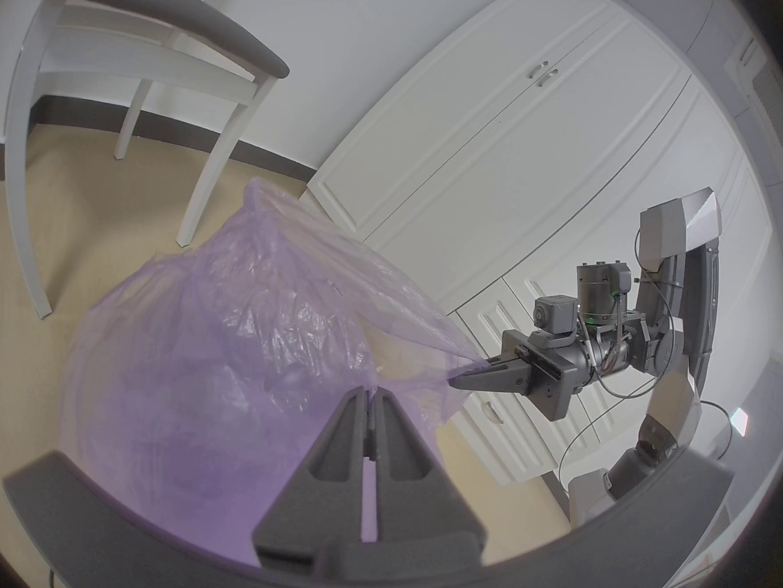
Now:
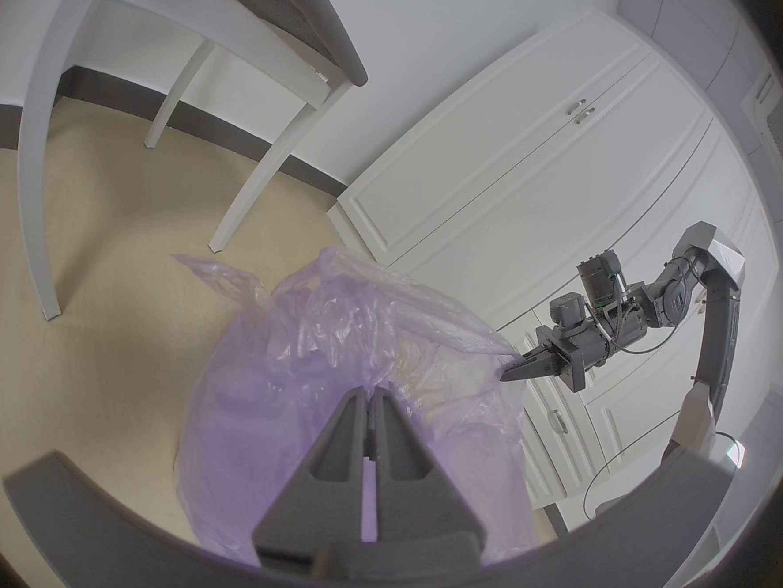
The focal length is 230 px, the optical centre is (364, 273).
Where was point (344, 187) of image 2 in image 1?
[313, 171]
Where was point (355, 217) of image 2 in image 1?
[324, 201]
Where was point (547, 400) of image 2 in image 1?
hidden
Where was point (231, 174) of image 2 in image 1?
[198, 172]
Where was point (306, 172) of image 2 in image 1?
[274, 161]
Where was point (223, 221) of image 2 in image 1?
[186, 218]
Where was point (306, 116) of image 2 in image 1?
[240, 113]
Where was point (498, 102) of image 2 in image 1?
[456, 72]
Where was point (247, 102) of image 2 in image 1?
[207, 102]
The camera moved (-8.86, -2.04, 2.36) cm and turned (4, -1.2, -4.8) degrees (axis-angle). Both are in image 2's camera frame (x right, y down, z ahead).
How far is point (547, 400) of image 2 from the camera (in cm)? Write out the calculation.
Match in image 1: hidden, so can't triangulate
Estimated depth: about 55.7 cm
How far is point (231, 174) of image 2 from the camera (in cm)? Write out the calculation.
Match in image 1: (198, 172)
Lens distortion: too large to triangulate
Estimated depth: about 63.8 cm
